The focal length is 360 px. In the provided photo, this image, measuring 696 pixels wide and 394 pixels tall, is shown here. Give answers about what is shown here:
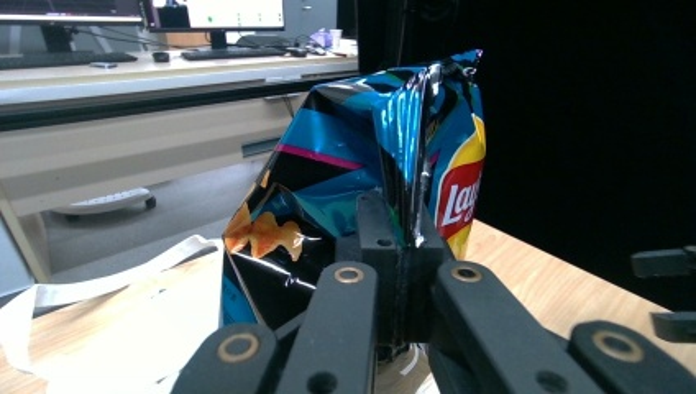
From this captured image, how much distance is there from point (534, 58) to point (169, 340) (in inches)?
46.13

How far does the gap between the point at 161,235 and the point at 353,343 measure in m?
1.672

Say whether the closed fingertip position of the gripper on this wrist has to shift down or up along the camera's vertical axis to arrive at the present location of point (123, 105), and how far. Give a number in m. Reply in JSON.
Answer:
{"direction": "up", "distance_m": 0.249}

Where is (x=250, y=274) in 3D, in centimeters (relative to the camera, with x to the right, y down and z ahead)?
(-3.9, 3.1, 14.3)

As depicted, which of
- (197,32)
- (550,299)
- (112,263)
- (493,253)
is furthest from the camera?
(197,32)

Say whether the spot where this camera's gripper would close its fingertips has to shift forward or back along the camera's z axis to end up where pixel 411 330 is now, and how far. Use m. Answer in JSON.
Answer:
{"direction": "back", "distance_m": 0.027}

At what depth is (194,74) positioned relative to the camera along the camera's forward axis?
1.142 m

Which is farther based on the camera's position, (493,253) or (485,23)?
(485,23)

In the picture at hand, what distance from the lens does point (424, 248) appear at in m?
0.083

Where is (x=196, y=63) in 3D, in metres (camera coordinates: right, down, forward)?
(-0.565, -0.498, 1.316)

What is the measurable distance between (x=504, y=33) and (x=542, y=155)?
40.1cm

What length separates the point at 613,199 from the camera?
1.010 metres

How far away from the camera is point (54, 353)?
377 millimetres

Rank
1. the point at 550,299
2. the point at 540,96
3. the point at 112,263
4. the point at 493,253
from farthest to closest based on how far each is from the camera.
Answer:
the point at 112,263, the point at 540,96, the point at 493,253, the point at 550,299

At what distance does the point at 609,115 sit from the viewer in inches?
37.47

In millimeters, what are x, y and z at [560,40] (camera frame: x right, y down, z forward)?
(592, -439, 987)

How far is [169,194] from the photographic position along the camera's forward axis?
1.848 m

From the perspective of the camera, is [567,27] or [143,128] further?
[143,128]

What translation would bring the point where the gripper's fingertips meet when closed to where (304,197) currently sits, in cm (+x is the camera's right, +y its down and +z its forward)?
(-2.6, -0.7, 2.4)

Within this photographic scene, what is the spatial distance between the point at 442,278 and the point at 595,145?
1.167m

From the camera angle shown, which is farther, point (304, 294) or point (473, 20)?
point (473, 20)

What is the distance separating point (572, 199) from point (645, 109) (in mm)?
316

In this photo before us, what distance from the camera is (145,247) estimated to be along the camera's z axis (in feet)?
4.702

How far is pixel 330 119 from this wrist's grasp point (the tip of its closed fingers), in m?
0.041

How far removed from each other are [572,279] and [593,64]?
2.377 feet

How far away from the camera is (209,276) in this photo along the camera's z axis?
385 millimetres

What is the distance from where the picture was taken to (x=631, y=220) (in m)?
0.988
